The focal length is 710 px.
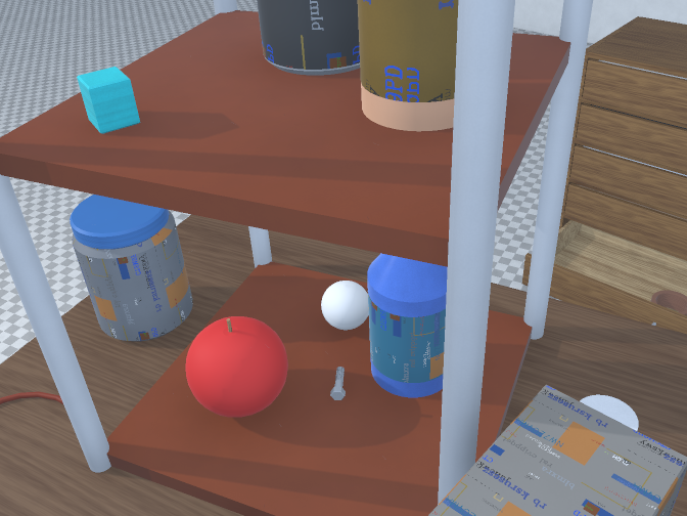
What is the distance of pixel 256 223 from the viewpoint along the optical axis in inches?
12.05

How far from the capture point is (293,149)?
337 mm

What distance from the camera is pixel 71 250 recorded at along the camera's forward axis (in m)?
2.19

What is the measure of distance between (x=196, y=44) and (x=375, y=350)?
0.799 ft

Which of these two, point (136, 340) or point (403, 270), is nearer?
point (403, 270)

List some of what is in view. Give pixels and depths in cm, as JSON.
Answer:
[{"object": "jar", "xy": [131, 267], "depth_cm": 55.0}, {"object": "bolt", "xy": [338, 388], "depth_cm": 51.3}, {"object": "ball", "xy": [345, 305], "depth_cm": 55.3}]

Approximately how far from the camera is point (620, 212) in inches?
72.64

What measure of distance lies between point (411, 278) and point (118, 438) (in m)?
0.23

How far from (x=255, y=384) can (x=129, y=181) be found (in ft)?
0.64

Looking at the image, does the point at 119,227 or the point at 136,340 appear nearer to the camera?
the point at 119,227

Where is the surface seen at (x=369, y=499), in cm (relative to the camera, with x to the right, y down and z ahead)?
(1.7, 15.2, 44.7)

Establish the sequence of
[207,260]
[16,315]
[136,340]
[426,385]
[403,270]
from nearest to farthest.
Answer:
[403,270] → [426,385] → [136,340] → [207,260] → [16,315]

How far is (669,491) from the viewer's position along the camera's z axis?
0.888 feet

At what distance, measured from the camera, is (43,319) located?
411 millimetres

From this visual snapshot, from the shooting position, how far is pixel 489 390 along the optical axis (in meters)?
0.52

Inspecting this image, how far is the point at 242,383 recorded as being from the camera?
46.9 centimetres

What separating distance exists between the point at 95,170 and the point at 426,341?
0.25 meters

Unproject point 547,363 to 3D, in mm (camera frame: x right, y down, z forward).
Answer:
(160, 83, 553)
